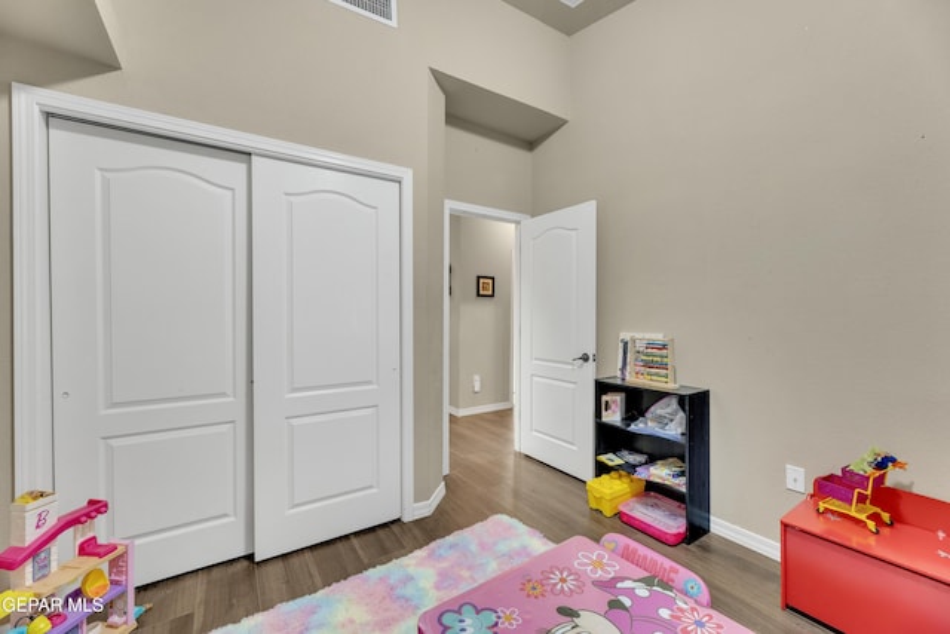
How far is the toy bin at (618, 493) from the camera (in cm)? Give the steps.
Edge pixels: (585, 487), (644, 487)
Physical size ~ 37.8 cm
Size in pixels = 644 - 585 = 59 px
Focal length ~ 400 px
Depth = focal length * physical size / size in pixels = 400 * 37.8 / 59 = 256.3 cm
